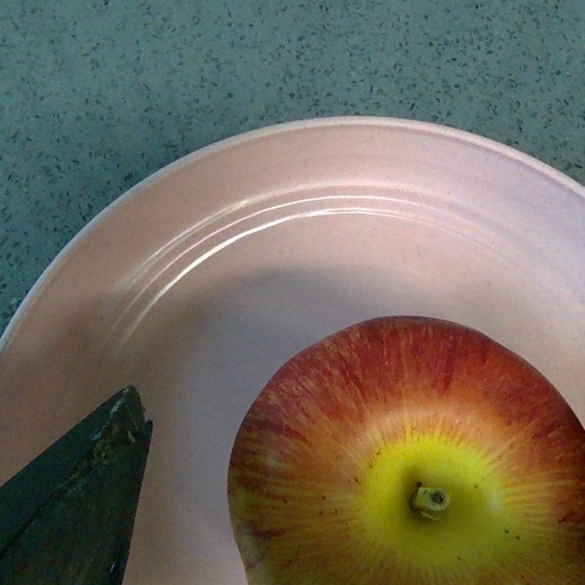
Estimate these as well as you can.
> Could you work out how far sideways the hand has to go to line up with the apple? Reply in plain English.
To line the gripper up with the apple, it needs to move 0.7 cm right.
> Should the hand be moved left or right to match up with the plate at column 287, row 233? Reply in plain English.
The side of the gripper that the plate is on is the left.
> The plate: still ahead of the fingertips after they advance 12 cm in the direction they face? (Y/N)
N
